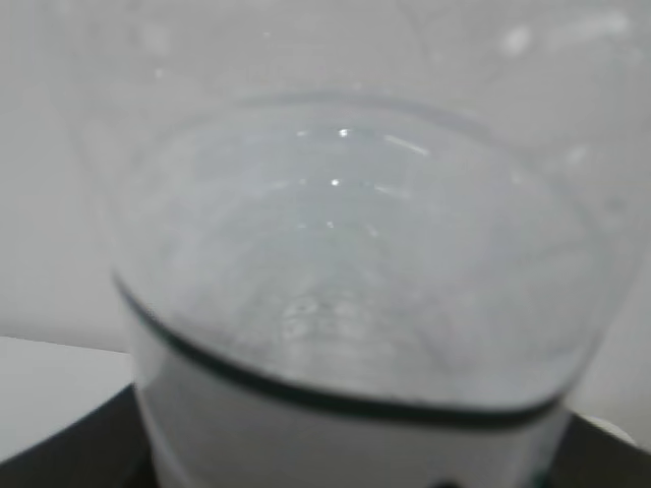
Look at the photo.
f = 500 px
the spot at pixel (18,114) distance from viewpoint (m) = 0.360
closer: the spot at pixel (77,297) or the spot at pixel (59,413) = spot at pixel (59,413)
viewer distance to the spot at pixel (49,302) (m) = 0.443
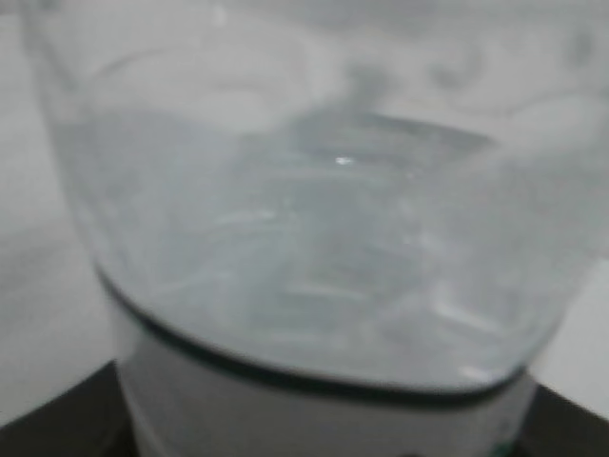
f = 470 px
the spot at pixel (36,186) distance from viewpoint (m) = 0.388
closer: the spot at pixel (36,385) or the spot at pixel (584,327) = spot at pixel (36,385)
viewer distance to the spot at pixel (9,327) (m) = 0.272
